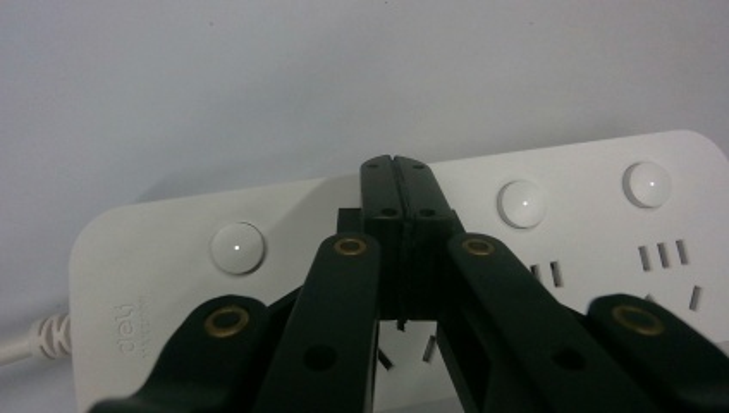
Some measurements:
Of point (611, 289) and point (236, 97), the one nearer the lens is point (611, 289).
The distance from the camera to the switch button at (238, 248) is 10.6 centimetres.
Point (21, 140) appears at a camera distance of 13.7 centimetres.
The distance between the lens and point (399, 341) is 10.7 centimetres.
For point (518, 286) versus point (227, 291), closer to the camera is point (518, 286).
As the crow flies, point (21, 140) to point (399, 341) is 15.4 centimetres.
